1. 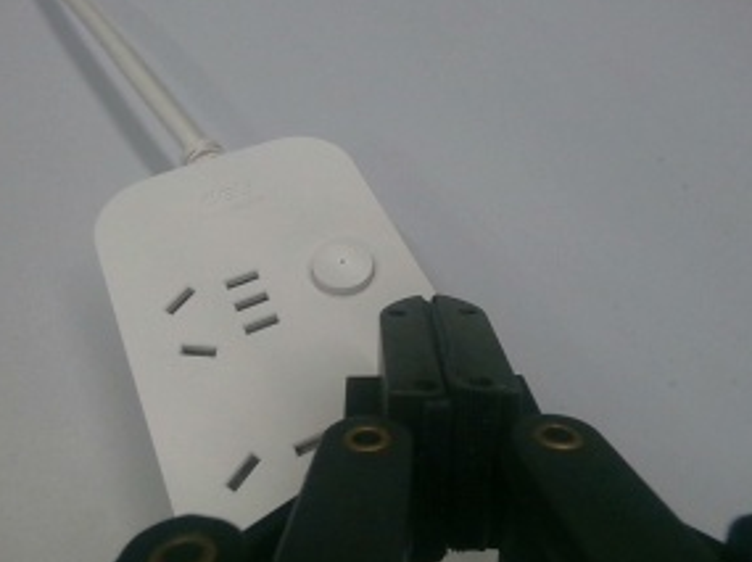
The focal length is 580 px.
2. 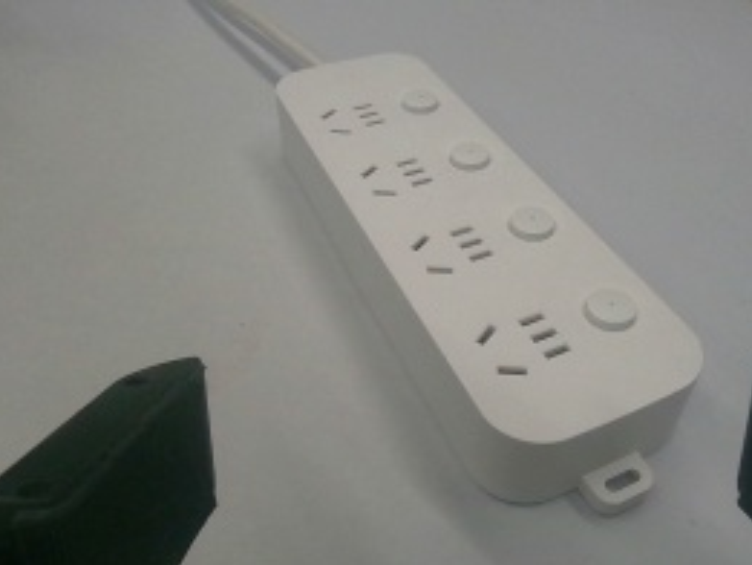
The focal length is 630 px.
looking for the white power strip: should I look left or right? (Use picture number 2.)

right

